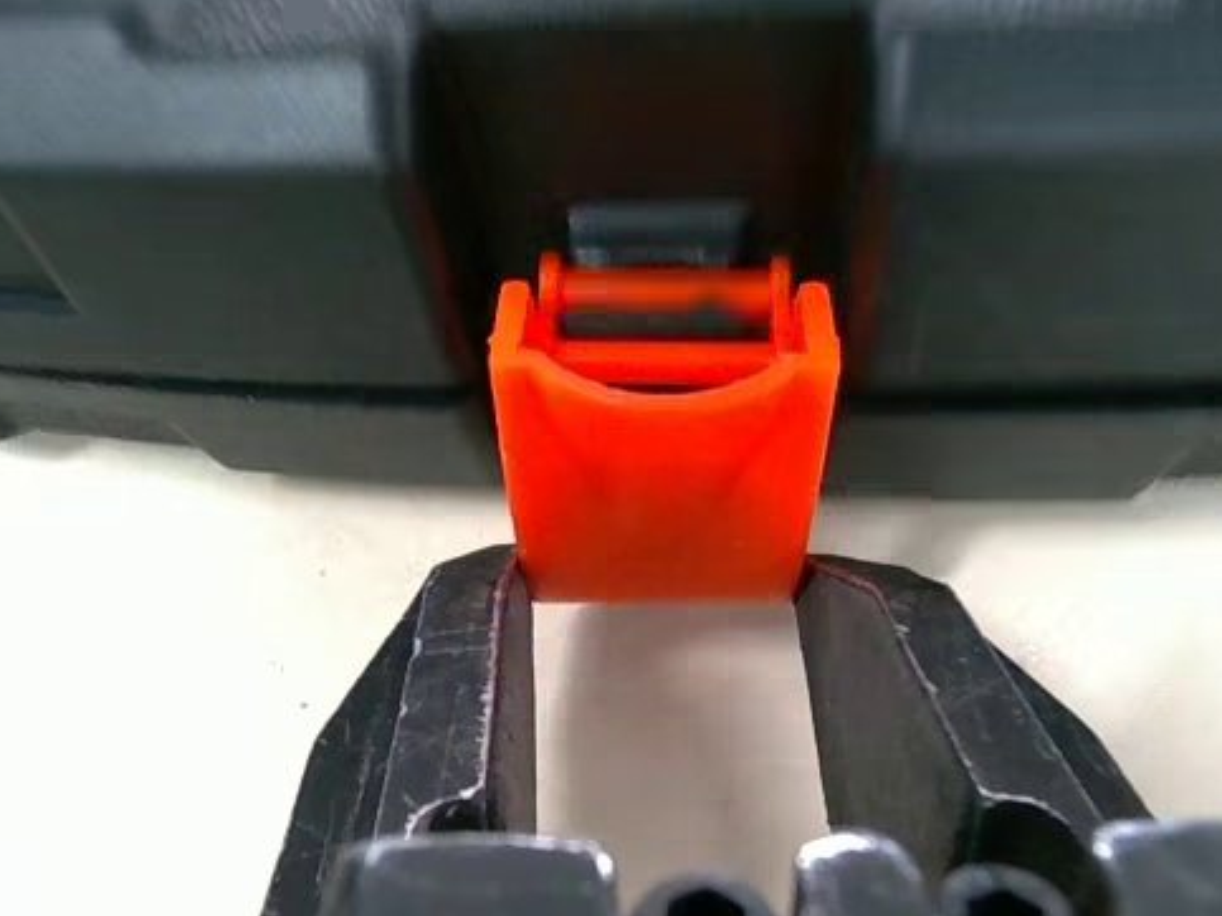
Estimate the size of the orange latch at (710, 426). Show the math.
Actual size ≈ 2.6 cm
Endpoints: (499, 426), (828, 426)
Size in pixels = 828 - 499 = 329 px
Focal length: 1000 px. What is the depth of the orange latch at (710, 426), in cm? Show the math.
Depth = focal length × actual size / size in pixels = 1000 × 2.6 / 329 = 7.9 cm
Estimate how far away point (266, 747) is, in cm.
11.5
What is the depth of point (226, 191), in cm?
7.0
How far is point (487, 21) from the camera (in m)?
0.067
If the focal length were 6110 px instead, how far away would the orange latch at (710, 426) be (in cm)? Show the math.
Depth = focal length × actual size / size in pixels = 6110 × 2.6 / 329 = 48.3 cm
